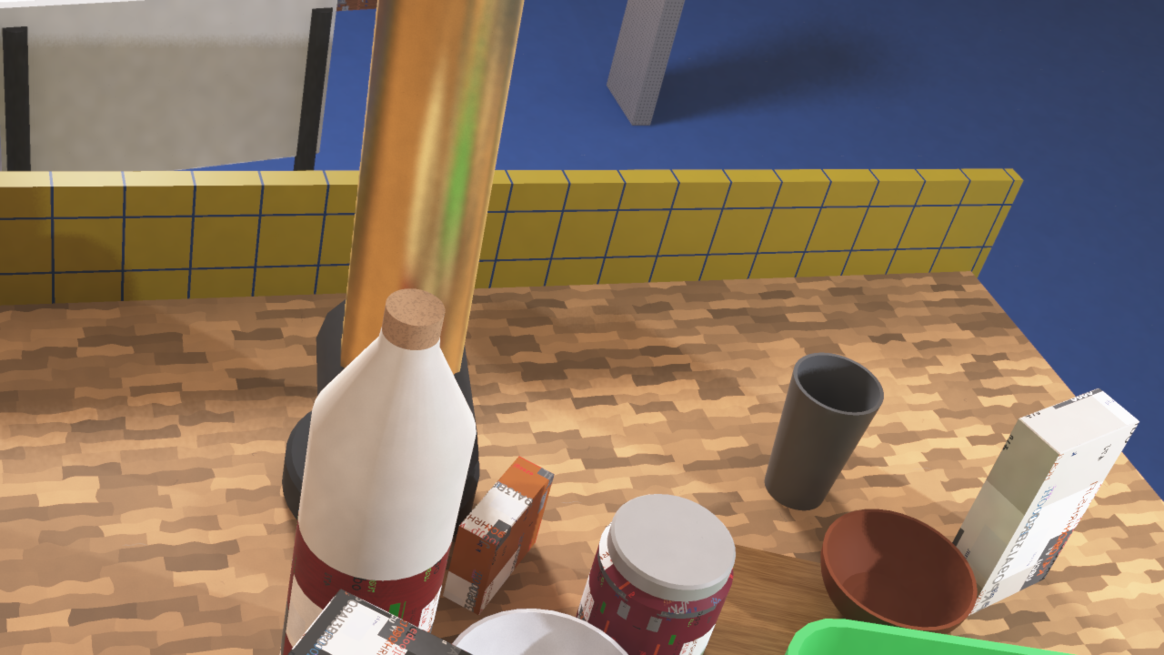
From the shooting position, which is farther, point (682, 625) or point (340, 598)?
point (682, 625)

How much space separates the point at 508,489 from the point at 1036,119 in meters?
3.35

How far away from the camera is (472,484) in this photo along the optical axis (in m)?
1.03

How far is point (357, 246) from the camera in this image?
0.90 metres

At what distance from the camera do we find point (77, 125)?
178.9 centimetres

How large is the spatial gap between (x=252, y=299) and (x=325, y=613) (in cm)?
55.4

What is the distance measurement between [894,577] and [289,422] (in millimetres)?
470

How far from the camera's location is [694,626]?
3.017 feet

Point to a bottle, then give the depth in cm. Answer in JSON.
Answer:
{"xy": [383, 475], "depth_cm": 73.9}

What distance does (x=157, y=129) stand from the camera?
185.1cm

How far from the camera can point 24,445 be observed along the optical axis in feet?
3.33

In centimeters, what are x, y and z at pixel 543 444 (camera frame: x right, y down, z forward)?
(-3.0, 9.2, 113.2)

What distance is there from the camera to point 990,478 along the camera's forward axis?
1.03 meters

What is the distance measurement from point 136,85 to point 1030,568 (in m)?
1.23

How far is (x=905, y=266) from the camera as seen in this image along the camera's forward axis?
1434 millimetres

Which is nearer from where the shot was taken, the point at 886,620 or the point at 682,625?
the point at 682,625

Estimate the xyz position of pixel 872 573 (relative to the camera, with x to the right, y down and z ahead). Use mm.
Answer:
(219, 185, 1088)
